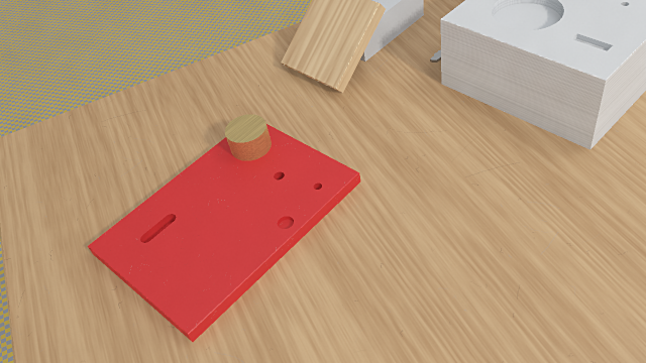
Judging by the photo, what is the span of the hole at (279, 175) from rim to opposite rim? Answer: approx. 8 mm
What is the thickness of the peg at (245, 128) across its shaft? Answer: approx. 32 mm
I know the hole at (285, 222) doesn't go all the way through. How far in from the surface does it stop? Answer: approx. 4 mm
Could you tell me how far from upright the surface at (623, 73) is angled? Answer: approx. 0 degrees
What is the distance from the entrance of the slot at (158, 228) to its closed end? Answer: approx. 7 mm
